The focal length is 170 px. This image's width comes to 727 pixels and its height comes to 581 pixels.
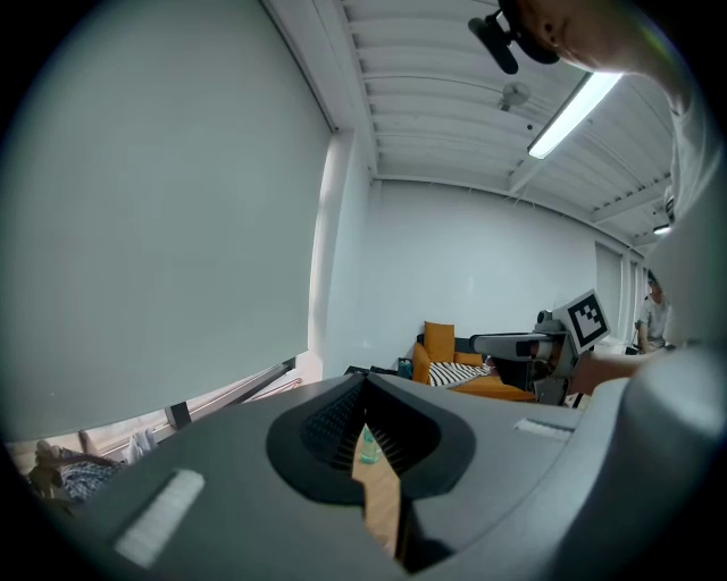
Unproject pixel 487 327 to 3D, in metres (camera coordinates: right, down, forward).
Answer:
(1.678, 0.506, 1.957)

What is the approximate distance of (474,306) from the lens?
2.005 meters

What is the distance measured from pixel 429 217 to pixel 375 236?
800 mm

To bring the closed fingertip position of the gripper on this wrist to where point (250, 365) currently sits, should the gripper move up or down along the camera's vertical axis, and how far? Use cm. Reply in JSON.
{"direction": "down", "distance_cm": 33.9}

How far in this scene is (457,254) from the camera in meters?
2.068

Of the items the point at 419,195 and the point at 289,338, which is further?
the point at 419,195

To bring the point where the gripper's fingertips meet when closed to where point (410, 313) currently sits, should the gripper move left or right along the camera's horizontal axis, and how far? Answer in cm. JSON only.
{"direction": "right", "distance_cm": 62.3}

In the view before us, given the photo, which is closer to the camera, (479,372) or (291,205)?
(291,205)

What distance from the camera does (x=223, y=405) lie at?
0.658 metres

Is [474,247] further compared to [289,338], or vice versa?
[474,247]

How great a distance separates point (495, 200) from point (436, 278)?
1535 mm

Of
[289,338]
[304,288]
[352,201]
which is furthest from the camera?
[352,201]

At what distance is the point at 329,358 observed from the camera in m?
1.387

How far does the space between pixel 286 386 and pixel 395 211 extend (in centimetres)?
235.1

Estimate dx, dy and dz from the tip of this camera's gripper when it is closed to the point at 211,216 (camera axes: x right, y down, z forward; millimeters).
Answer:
(-576, -332, 385)

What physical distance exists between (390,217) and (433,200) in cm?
66.9

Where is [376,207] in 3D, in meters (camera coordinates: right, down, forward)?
(0.206, -1.172, 2.279)

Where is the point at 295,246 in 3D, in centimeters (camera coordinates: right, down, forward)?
(-42.9, -27.9, 105.4)

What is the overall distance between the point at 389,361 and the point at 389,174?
101.56 inches

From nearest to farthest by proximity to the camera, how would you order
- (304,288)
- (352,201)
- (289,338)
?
(289,338), (304,288), (352,201)

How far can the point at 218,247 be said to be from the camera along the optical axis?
0.549m

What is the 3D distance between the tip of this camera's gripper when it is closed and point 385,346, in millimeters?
2233

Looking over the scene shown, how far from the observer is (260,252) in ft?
2.538

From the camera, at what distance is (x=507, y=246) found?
1926 mm

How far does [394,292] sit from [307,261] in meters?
1.316

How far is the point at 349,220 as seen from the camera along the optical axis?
1.488 meters

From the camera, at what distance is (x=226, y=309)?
2.016ft
